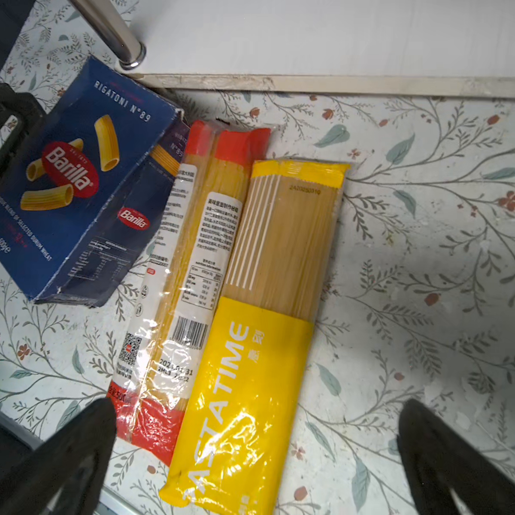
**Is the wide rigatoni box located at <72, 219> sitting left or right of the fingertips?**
left

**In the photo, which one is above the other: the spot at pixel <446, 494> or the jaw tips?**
the jaw tips

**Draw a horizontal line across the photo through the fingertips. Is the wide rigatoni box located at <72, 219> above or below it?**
above

